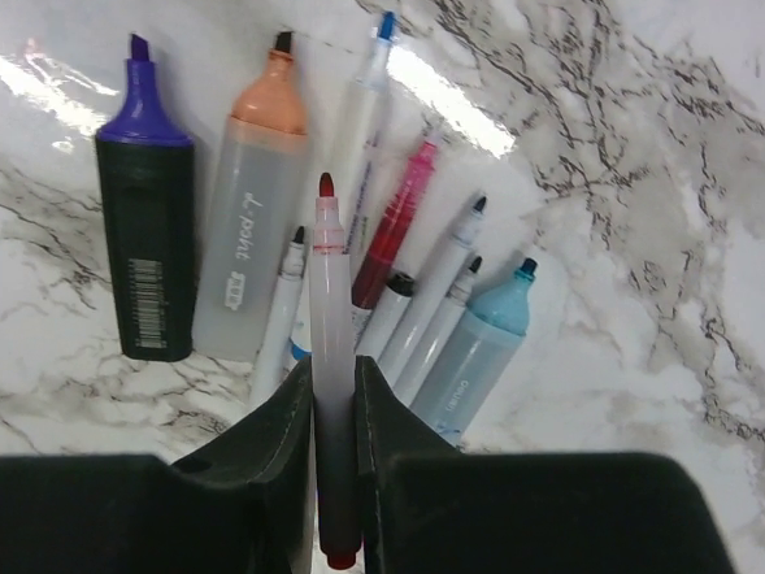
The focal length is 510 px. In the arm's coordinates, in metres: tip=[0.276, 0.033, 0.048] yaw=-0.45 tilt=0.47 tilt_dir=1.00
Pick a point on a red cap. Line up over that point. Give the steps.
Red cap: pixel (346, 560)
Spot straight below the gripper: (338, 367)
Offset right in the picture ≈ 0.000 m
Offset up in the picture ≈ -0.020 m
Picture right, in the arm's axes = (cos(yaw), sin(yaw)) = (cos(-0.45), sin(-0.45)) = (0.900, -0.435)
Picture up, in the arm's axes = (-sin(yaw), cos(yaw)) = (0.435, 0.900)
Move = offset right · picture right + offset up · picture up = 0.000 · (0.900, -0.435) + (-0.020) · (0.435, 0.900) = (-0.009, -0.018) m
Goal = tip + move = (0.276, 0.033) + (-0.009, -0.018) = (0.267, 0.015) m
Distance to move = √((-0.009)² + (-0.018)²) = 0.02012 m
Lined up already (within 0.02 m)? 0.02012 ≥ 0.02, so no
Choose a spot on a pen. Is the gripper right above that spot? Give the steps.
Pen: pixel (331, 326)
Spot straight below the gripper: (338, 367)
Offset right in the picture ≈ -0.001 m
Offset up in the picture ≈ 0.026 m
Picture right, in the arm's axes = (cos(yaw), sin(yaw)) = (cos(-0.45), sin(-0.45)) = (0.900, -0.435)
Picture up, in the arm's axes = (-sin(yaw), cos(yaw)) = (0.435, 0.900)
Move = offset right · picture right + offset up · picture up = -0.001 · (0.900, -0.435) + 0.026 · (0.435, 0.900) = (0.010, 0.024) m
Goal = tip + move = (0.276, 0.033) + (0.010, 0.024) = (0.286, 0.057) m
Distance to move = √(0.010² + 0.024²) = 0.026 m
Lined up (within 0.02 m)? 0.026 ≥ 0.02, so no
